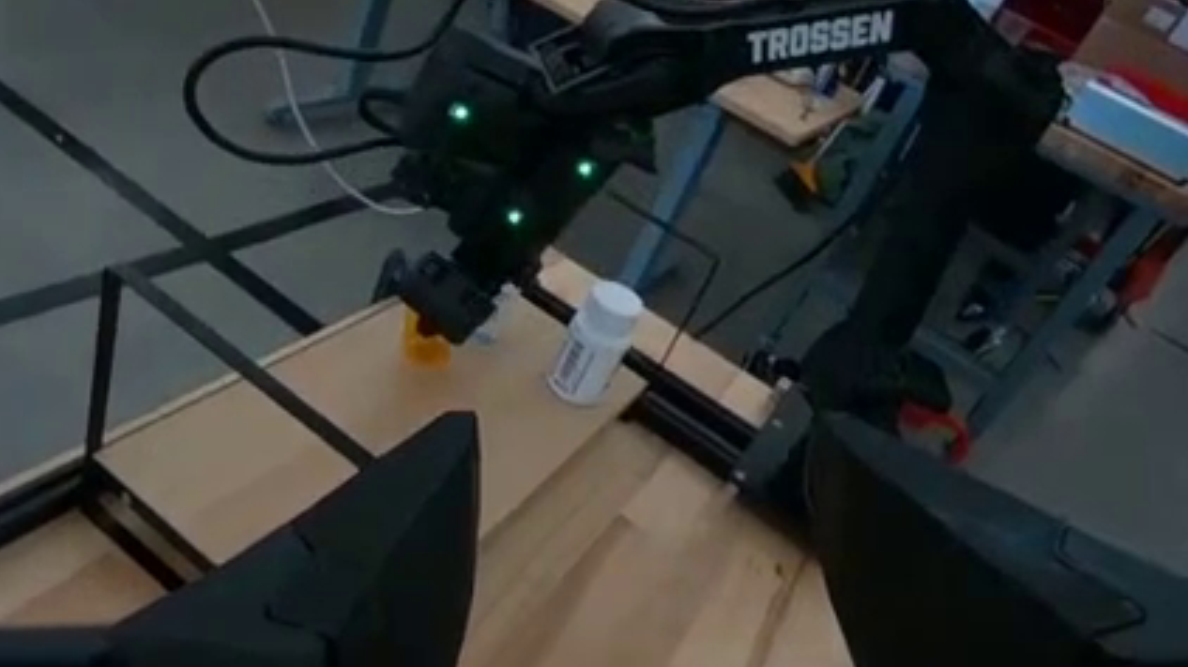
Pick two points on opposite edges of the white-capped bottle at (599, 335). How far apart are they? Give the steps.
Actual size ≈ 10.2 cm
Edge pixels: (567, 401), (623, 287)
Apparent size = √((623 - 567)² + (401 - 287)²) = 127 px
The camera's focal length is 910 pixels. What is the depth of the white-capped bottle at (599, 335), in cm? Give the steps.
Distance from the camera = focal length · actual size / apparent size = 910 · 10.2 / 127 = 73.1 cm
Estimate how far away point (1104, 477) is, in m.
2.889
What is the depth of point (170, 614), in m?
0.061
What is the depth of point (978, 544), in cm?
7.2
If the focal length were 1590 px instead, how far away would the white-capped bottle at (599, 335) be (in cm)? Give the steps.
Distance from the camera = focal length · actual size / apparent size = 1590 · 10.2 / 127 = 127.7 cm
